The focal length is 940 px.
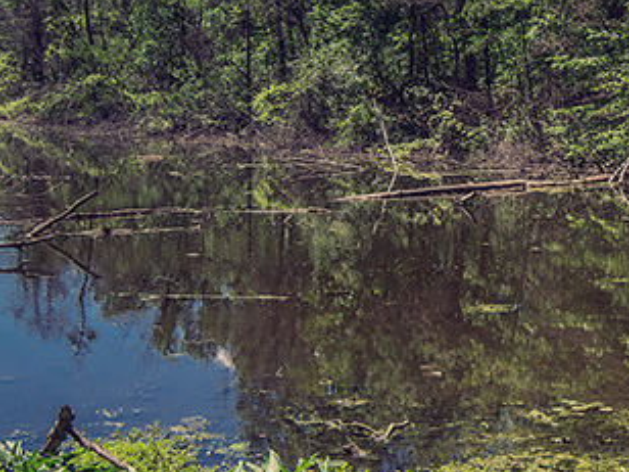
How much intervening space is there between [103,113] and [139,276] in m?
32.4

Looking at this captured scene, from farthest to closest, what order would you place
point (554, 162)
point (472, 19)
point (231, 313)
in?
point (472, 19)
point (554, 162)
point (231, 313)

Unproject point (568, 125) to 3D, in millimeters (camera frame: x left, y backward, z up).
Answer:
(-6689, -25053, 2879)

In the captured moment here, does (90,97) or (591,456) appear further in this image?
(90,97)

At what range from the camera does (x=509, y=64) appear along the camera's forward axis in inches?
1299

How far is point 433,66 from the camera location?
3598 centimetres

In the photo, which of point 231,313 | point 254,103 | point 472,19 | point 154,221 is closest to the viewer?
point 231,313

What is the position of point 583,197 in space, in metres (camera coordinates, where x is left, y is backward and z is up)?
(-6.96, -24.58, 0.99)

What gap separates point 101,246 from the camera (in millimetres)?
18924

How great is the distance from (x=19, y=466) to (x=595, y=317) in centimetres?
953

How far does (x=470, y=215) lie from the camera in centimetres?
2099

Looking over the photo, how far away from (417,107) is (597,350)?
22154mm

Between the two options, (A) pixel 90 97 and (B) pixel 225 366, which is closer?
(B) pixel 225 366

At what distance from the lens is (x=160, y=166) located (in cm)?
3146

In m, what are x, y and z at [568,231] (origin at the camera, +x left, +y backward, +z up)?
(-5.40, -20.08, 0.07)

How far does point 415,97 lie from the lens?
3387 centimetres

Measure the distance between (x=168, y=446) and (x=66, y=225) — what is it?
10.8 m

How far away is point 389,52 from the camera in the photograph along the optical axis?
34377 mm

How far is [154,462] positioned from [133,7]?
1825 inches

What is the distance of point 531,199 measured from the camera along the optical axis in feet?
80.6

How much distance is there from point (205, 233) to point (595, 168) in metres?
10.7

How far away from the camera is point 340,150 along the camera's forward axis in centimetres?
3186

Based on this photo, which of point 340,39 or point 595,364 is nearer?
point 595,364
